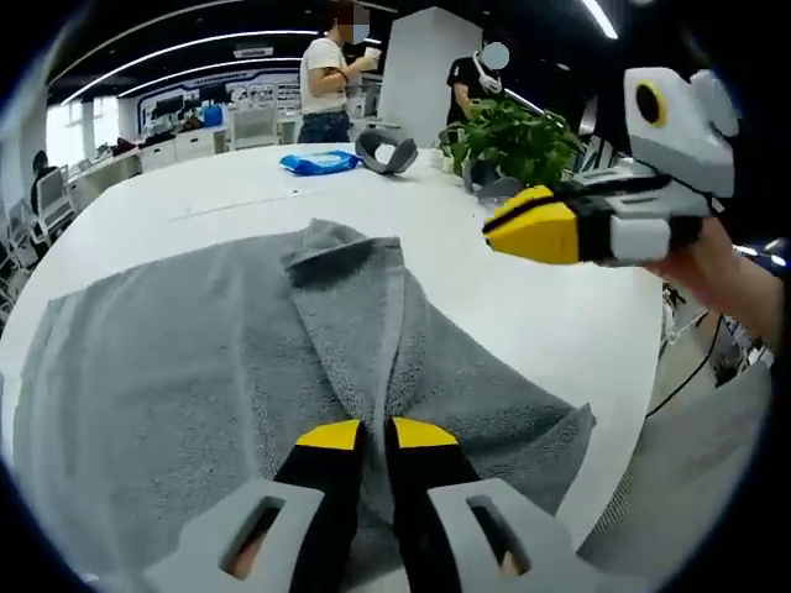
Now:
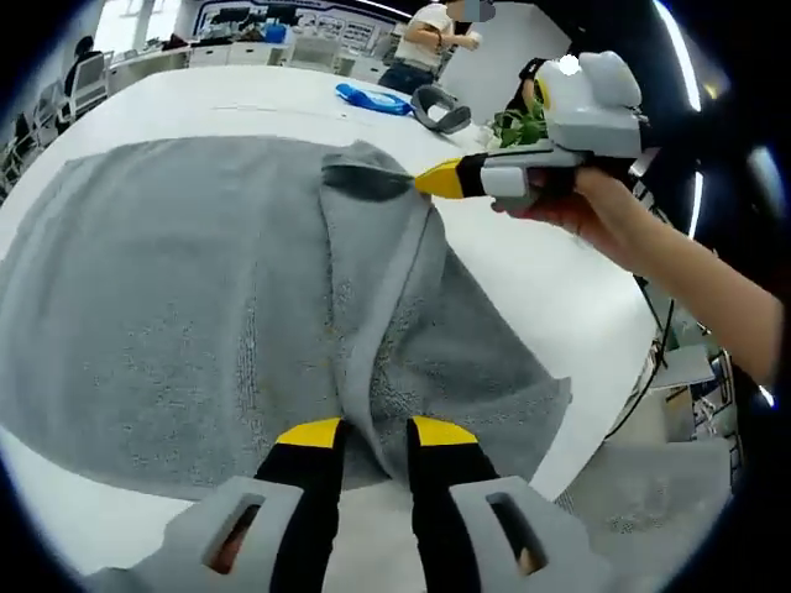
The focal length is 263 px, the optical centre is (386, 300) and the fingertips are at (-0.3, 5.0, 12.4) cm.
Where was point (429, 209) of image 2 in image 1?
[404, 275]
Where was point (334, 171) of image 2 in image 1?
[298, 269]
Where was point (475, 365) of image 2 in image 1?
[489, 421]
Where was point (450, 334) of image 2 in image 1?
[453, 397]
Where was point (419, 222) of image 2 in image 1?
[398, 294]
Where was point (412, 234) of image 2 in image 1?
[393, 309]
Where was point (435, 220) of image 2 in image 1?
[412, 285]
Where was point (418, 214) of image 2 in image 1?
[394, 284]
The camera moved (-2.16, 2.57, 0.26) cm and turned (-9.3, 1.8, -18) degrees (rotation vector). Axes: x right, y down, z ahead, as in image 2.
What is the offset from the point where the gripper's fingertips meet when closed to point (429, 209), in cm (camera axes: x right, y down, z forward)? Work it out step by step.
In image 1: (404, 275)
Lens distortion: too large to triangulate
Depth ≈ 21.2 cm
Right of the camera ≈ 3.7 cm
Down from the camera ≈ -7.8 cm
Offset = (right, down, depth) - fingertips = (3.7, -7.8, 21.2) - (-0.3, 5.0, 12.4) = (4.0, -12.8, 8.8) cm
Would the fingertips close on that exact spot? no
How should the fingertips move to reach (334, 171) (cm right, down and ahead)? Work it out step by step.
In image 1: (298, 269)
Lens distortion: too large to triangulate
Depth ≈ 21.3 cm
Right of the camera ≈ -4.7 cm
Down from the camera ≈ -11.7 cm
Offset = (right, down, depth) - fingertips = (-4.7, -11.7, 21.3) - (-0.3, 5.0, 12.4) = (-4.4, -16.7, 8.9) cm
Would the fingertips close on that exact spot? no
